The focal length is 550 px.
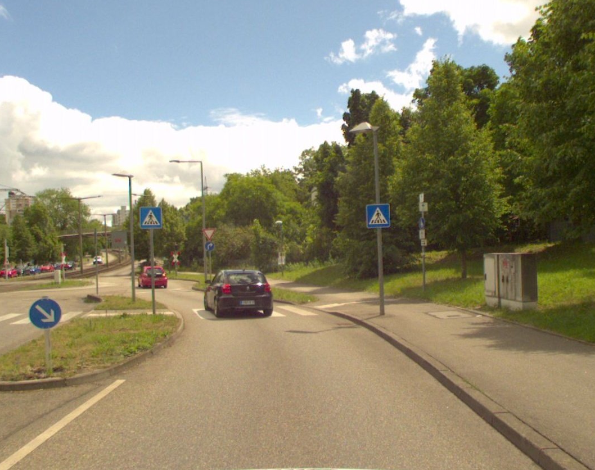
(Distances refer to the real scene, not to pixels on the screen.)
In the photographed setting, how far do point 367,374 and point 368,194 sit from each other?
20080mm

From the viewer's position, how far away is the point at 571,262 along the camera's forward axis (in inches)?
897

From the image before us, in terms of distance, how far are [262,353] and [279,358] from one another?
0.60m

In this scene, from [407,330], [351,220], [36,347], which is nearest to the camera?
[36,347]

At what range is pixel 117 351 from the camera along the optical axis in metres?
8.56

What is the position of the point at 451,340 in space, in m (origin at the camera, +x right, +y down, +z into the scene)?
(2.68, 1.82, 9.44)

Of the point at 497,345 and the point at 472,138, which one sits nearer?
the point at 497,345

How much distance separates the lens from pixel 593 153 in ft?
37.9

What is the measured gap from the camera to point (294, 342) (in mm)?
10567

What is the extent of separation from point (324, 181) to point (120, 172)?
14850 mm

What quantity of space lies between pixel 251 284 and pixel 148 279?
2095 cm

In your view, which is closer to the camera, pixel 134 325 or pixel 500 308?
pixel 134 325

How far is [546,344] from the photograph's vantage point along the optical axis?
8383mm

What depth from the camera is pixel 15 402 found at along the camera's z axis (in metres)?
6.53

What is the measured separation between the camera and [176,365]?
8.22m

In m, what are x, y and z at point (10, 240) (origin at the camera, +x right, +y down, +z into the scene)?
(-41.21, 0.85, 77.62)

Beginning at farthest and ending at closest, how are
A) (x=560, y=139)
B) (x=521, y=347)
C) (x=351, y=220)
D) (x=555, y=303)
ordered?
(x=351, y=220)
(x=555, y=303)
(x=560, y=139)
(x=521, y=347)

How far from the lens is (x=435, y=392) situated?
20.9 ft

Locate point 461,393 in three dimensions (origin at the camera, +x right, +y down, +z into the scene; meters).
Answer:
(1.85, 1.77, 6.08)

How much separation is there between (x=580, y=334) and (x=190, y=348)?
658cm

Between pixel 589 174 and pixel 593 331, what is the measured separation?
406cm

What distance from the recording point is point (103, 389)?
657cm

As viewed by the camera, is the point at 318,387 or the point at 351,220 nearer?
the point at 318,387
